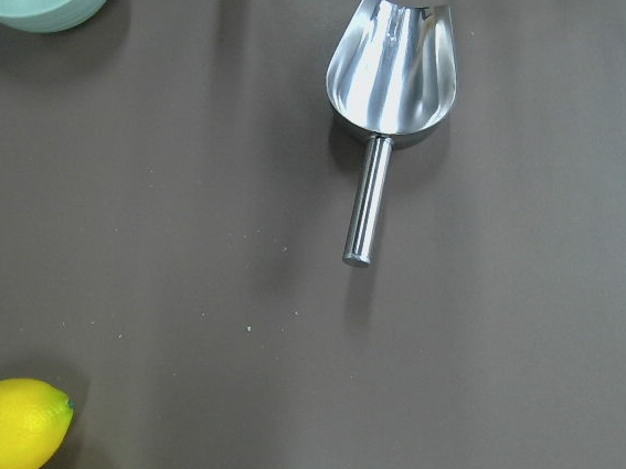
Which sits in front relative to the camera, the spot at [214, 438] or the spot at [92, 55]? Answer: That would be the spot at [214, 438].
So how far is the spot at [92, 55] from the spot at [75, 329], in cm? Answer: That's roughly 23.2 centimeters.
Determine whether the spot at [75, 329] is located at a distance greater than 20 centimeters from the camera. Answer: Yes.
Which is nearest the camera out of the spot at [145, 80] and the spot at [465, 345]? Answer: It's the spot at [465, 345].
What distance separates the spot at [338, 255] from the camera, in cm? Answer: Somewhere near 39.2 centimeters.
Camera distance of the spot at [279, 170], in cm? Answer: I'd estimate 40.9 centimeters.
